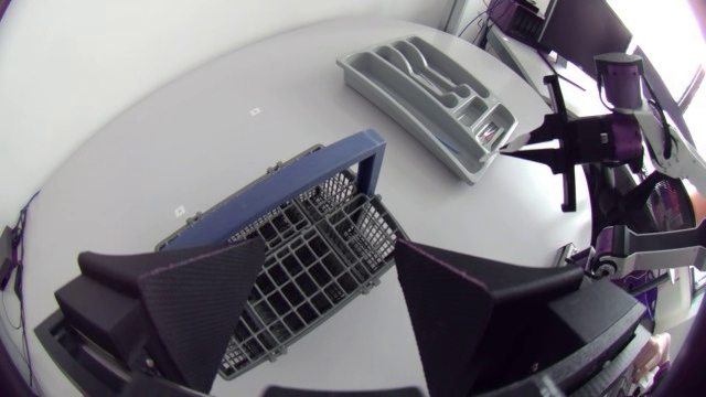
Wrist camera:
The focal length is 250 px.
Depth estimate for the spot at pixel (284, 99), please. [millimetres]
Close to 476mm.
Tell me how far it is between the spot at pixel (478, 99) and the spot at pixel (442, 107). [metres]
Around 0.133m, point to point.
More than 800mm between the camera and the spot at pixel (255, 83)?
No
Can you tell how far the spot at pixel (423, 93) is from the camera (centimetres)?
Roughly 45.3cm from the viewpoint.
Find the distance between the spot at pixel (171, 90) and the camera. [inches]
The spot at pixel (171, 90) sits about 18.8in away.
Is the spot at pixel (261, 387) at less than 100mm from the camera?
No
